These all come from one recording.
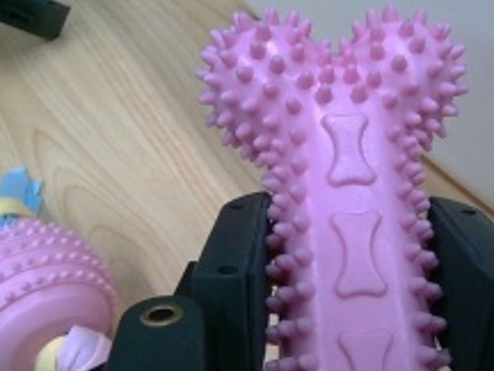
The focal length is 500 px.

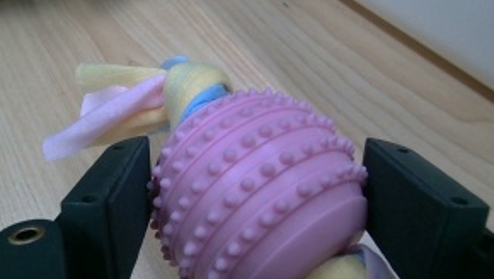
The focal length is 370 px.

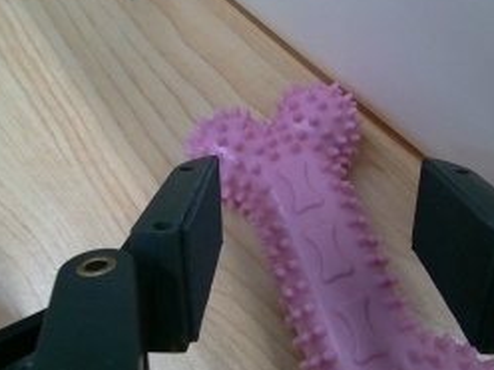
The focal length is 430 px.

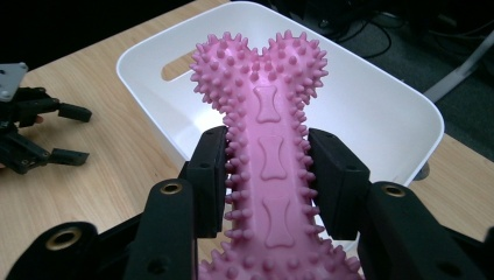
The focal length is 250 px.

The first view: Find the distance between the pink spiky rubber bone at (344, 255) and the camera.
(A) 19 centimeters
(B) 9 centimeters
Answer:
(B) 9 centimeters
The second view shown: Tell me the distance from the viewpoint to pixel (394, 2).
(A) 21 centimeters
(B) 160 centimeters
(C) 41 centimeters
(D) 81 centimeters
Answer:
(A) 21 centimeters
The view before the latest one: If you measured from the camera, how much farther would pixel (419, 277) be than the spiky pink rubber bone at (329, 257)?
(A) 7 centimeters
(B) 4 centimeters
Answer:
(B) 4 centimeters
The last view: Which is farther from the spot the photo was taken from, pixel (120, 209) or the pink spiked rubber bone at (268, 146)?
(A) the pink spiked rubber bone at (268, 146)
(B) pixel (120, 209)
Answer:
(B) pixel (120, 209)
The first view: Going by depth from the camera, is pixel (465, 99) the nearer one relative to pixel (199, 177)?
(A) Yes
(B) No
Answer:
(A) Yes
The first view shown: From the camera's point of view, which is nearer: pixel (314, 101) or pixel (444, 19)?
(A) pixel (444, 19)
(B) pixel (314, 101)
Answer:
(B) pixel (314, 101)
